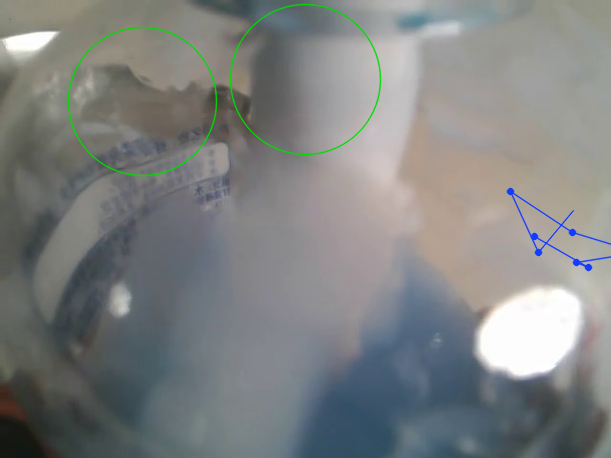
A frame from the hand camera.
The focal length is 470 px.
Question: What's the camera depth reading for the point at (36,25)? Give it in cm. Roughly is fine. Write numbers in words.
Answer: thirty-four centimetres

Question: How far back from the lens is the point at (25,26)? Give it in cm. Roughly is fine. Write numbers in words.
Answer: thirty-four centimetres

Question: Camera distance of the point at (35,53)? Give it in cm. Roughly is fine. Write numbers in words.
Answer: thirty-two centimetres

